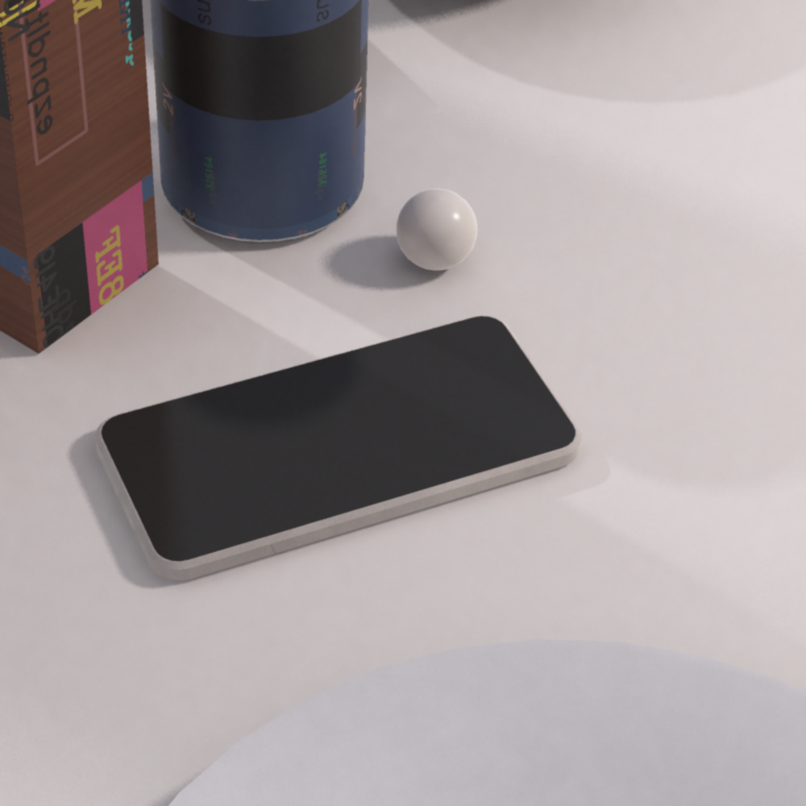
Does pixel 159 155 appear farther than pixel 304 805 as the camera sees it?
Yes

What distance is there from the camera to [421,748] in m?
0.59

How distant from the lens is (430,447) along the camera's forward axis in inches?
26.81

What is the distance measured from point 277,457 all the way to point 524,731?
131mm

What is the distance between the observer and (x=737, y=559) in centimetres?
66.2

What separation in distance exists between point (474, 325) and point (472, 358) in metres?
0.02

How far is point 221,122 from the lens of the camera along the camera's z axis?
72.2cm

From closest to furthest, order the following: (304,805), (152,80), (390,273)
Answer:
(304,805)
(390,273)
(152,80)

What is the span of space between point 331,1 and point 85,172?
3.84 inches

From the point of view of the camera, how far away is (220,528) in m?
0.65

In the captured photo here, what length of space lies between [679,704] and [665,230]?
22.7 cm

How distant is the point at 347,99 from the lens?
733 mm

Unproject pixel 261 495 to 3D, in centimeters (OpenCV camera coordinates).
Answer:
(-4.4, 2.9, 66.4)

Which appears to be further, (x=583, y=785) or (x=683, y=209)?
(x=683, y=209)

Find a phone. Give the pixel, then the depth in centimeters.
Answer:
(333, 446), 68.0 centimeters

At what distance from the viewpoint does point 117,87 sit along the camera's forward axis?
684 mm

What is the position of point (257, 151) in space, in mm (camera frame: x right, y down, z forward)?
(-49, -86, 728)

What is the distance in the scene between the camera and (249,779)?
1.892ft
